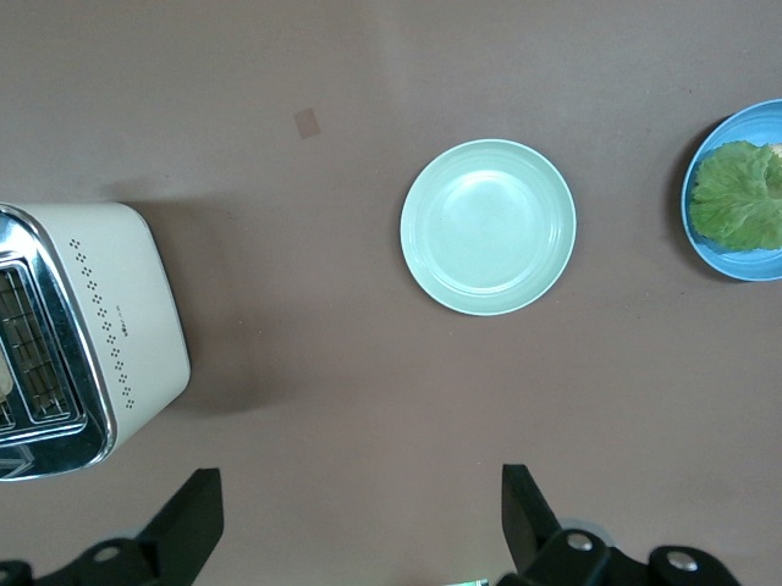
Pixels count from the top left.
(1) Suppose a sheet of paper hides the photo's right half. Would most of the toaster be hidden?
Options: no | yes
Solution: no
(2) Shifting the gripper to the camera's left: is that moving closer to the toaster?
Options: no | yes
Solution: yes
